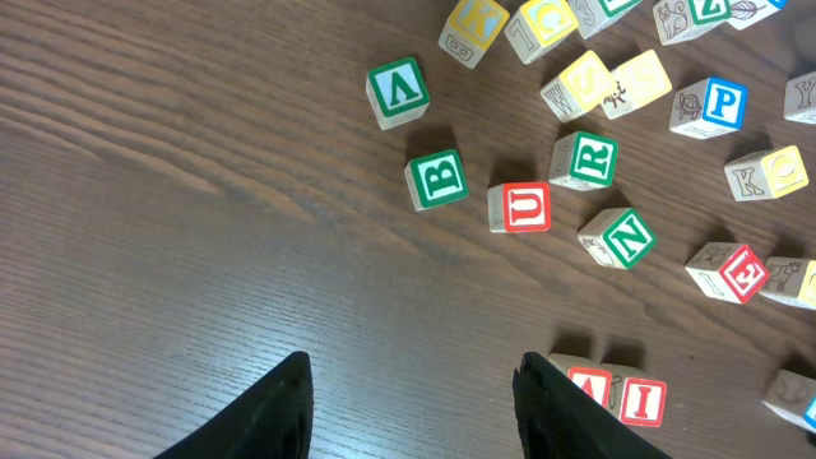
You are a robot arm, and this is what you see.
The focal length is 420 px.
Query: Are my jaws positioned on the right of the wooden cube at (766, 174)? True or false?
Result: False.
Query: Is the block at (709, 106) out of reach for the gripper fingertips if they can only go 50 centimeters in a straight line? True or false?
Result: False.
